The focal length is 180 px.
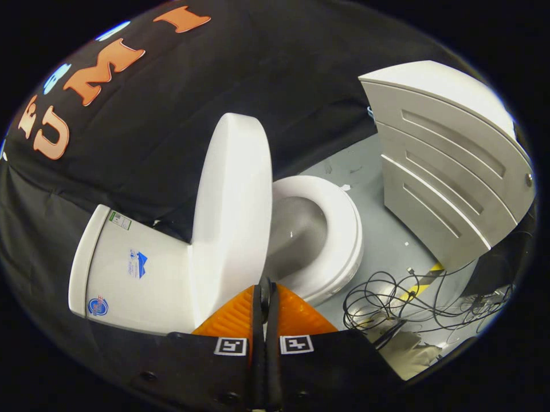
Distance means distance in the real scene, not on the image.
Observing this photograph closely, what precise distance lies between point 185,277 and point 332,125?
4.308ft

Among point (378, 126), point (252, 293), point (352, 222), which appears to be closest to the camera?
point (252, 293)

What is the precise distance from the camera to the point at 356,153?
4.012ft

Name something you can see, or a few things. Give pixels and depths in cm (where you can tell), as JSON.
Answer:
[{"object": "tank", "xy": [133, 269], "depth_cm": 33.7}, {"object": "open bowl", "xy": [297, 235]}, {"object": "white cabinet", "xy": [451, 166]}, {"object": "seat", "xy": [345, 229], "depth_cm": 35.2}]

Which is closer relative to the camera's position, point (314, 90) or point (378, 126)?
point (378, 126)

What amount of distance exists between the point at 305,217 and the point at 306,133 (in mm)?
833

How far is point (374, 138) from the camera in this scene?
1.22 metres

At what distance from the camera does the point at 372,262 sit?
0.68 meters

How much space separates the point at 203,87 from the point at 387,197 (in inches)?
40.35

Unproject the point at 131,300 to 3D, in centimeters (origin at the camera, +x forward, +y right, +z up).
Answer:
(26.4, -32.4, -24.7)

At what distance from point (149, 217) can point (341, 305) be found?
137.2 centimetres

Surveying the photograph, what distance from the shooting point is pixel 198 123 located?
0.80m

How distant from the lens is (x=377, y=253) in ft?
2.28

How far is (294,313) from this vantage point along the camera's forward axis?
9.1 centimetres

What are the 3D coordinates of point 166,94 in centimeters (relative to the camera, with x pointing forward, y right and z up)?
(58.5, -49.5, 61.2)

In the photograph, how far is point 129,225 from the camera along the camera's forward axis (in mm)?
418

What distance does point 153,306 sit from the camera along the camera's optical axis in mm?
307

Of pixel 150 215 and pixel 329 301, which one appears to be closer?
pixel 329 301
